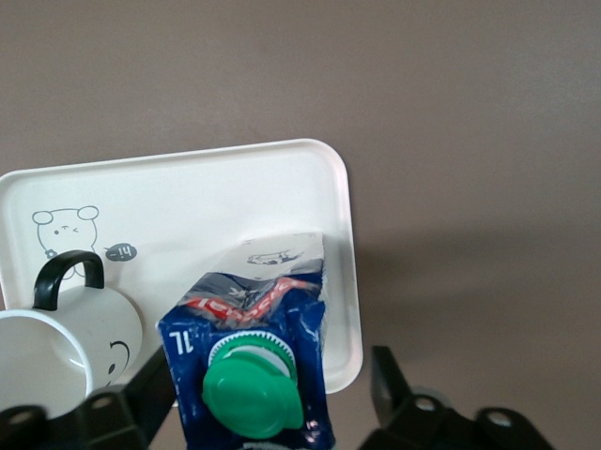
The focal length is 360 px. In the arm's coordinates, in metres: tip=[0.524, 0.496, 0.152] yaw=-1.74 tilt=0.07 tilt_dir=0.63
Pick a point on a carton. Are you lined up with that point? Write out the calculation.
Carton: at (254, 356)
Where the gripper would land: (278, 358)
Gap right in the picture: about -0.003 m
Gap up in the picture: about 0.021 m
Picture right, in the arm's axes = (cos(yaw), sin(yaw)) = (cos(-1.74), sin(-1.74)) = (-0.168, -0.986)
Picture up, in the arm's axes = (-sin(yaw), cos(yaw)) = (0.986, -0.168)
Move = gap right * picture right + gap up * picture up = -0.003 * (-0.168, -0.986) + 0.021 * (0.986, -0.168) = (0.021, -0.001) m
Target = tip + move = (0.524, 0.496) + (0.021, -0.001) = (0.545, 0.495) m
Length of the move = sqrt(0.021^2 + (-0.001)^2) = 0.021 m
Lined up (within 0.02 m)? 0.021 >= 0.02, so no
